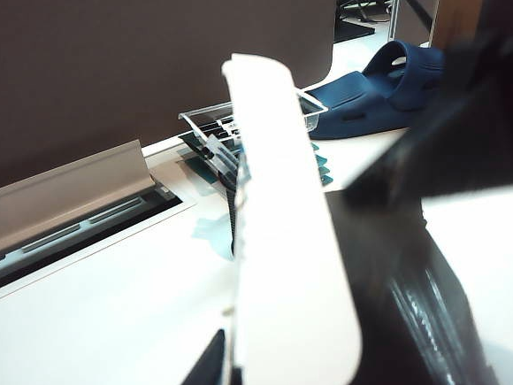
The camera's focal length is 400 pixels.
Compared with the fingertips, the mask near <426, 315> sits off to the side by 2.9 inches right.
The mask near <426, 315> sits 6.7 inches from the camera.
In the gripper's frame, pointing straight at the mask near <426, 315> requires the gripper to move down.
